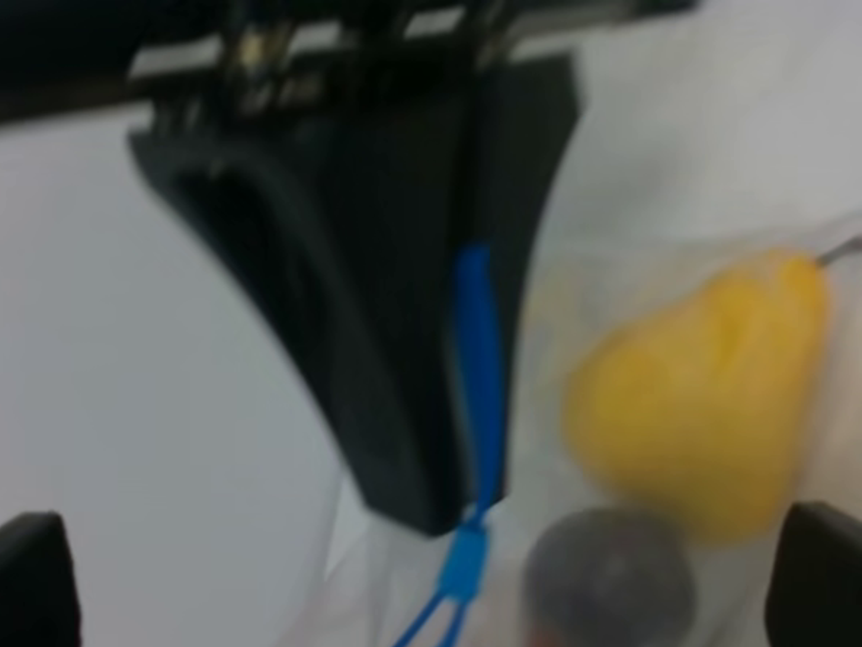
Operator: Quick sanity check: is the strip at <477, 364> closer than 7 cm to the end effector tips?
a: No b: Yes
Robot: b
